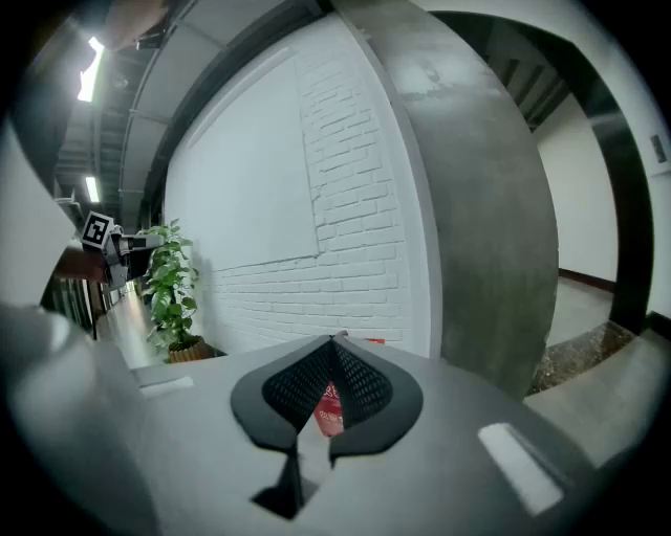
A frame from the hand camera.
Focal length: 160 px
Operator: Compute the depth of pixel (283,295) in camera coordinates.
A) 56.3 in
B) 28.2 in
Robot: B)
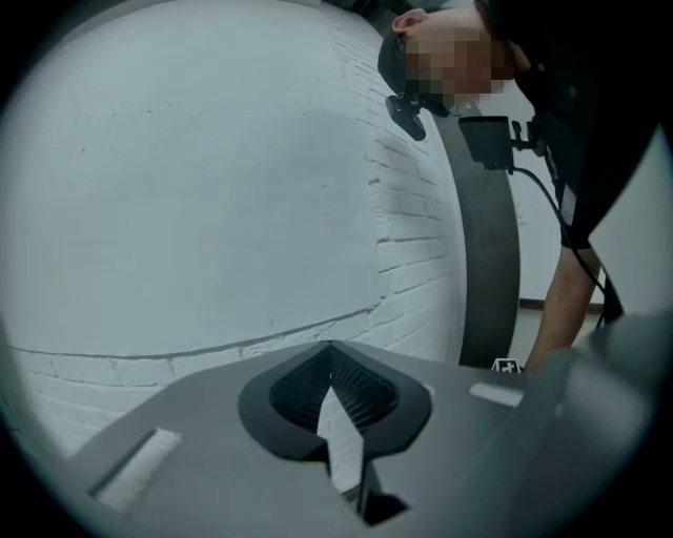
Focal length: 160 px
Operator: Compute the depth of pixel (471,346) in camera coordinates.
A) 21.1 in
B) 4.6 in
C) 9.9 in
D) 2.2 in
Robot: A)
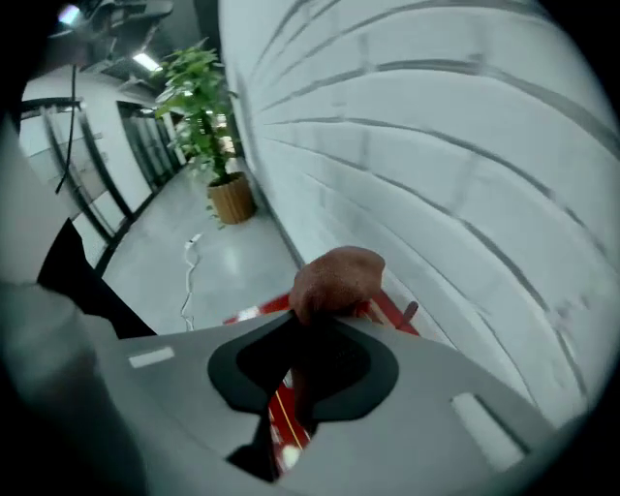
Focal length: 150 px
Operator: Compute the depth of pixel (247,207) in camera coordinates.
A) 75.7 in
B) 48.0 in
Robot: B)
